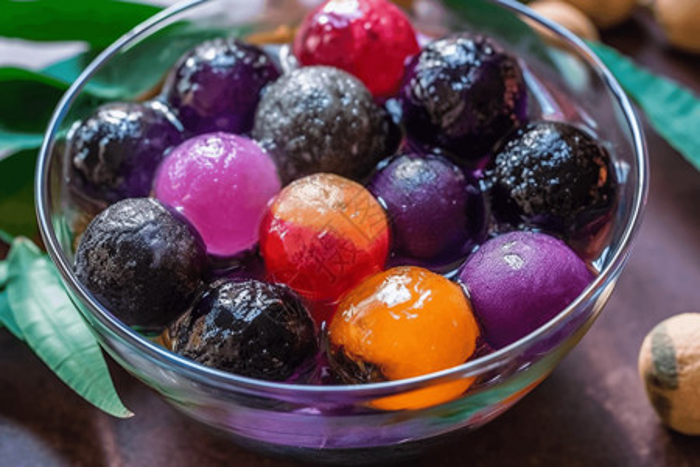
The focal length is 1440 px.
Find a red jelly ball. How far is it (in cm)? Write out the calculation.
Pixel: (324, 235)
Edge pixels: (265, 259), (383, 212)
Size in pixels = sqrt((383 - 265)^2 + (259 - 212)^2) = 127 px
Actual size: about 2.7 cm
Depth = focal length * actual size / size in pixels = 1440 * 2.7 / 127 = 30.6 cm
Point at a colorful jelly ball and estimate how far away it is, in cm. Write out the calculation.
Pixel: (403, 332)
Edge pixels: (329, 338), (478, 327)
Size in pixels = sqrt((478 - 329)^2 + (338 - 327)^2) = 149 px
Actual size: about 3.0 cm
Depth = focal length * actual size / size in pixels = 1440 * 3.0 / 149 = 29.0 cm
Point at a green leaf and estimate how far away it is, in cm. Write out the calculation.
Pixel: (58, 327)
Edge pixels: (11, 248), (115, 416)
Size in pixels = sqrt((115 - 11)^2 + (416 - 248)^2) = 198 px
Actual size: about 4.7 cm
Depth = focal length * actual size / size in pixels = 1440 * 4.7 / 198 = 34.2 cm
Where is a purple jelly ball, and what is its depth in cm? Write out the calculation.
Pixel: (521, 284)
Edge pixels: (475, 307), (576, 256)
Size in pixels = sqrt((576 - 475)^2 + (307 - 256)^2) = 113 px
Actual size: about 2.3 cm
Depth = focal length * actual size / size in pixels = 1440 * 2.3 / 113 = 29.3 cm
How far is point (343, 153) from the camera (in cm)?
31.4
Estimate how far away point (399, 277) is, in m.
0.293
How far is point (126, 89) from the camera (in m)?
0.361
